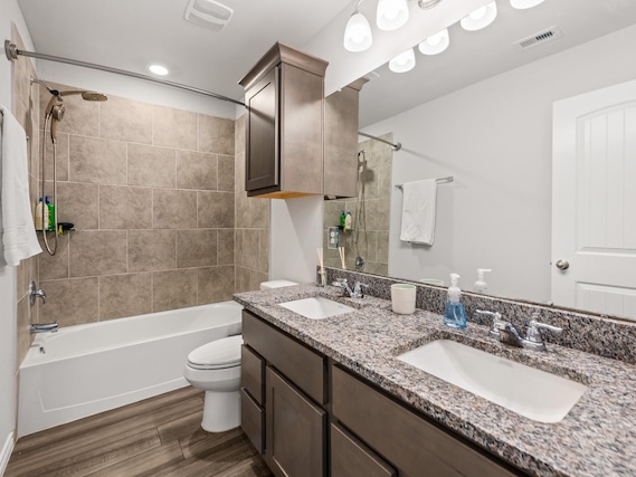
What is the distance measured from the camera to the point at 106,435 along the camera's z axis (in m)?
1.87

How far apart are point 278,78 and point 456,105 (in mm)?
1047

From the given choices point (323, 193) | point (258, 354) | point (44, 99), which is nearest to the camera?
point (258, 354)

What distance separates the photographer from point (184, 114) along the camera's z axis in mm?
2989

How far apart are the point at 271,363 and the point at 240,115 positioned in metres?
2.67

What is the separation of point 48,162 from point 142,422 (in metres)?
2.08

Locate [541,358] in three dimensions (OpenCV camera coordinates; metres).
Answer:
(0.63, 0.34, 0.85)

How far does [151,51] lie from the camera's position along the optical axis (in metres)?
2.32

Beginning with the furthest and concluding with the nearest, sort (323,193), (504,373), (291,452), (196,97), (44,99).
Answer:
1. (196,97)
2. (44,99)
3. (323,193)
4. (291,452)
5. (504,373)

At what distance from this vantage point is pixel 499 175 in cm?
115

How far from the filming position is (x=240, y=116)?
3.21 meters

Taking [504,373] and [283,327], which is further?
[283,327]

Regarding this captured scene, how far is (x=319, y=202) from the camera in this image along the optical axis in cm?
209

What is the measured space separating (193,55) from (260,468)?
2.78m

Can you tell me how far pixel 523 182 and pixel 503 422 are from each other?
83cm

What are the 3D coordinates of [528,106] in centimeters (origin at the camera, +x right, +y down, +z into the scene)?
(74, -46, 106)

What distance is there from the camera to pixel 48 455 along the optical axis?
1700 mm

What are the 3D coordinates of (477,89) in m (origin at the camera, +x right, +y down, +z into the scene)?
(0.64, -0.59, 1.20)

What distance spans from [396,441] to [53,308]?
2.88m

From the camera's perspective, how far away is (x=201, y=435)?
1.85 m

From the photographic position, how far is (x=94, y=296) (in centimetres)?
262

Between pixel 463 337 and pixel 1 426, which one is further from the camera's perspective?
pixel 1 426

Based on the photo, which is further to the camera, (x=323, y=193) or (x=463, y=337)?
(x=323, y=193)
